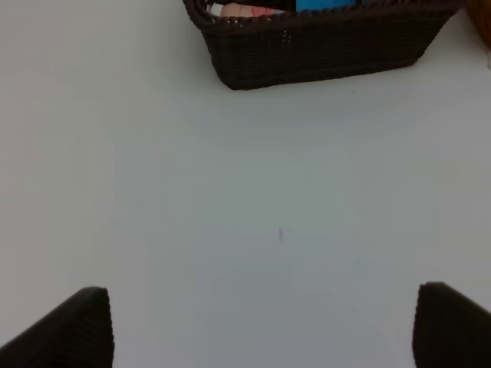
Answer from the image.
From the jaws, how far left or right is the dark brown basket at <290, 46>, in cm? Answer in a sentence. Relative to the jaws, the side-to-side position of the dark brown basket at <290, 46> is 2.9 cm to the right.
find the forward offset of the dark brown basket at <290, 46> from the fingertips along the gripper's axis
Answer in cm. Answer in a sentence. The forward offset of the dark brown basket at <290, 46> from the gripper's fingertips along the gripper's axis is 26.8 cm.
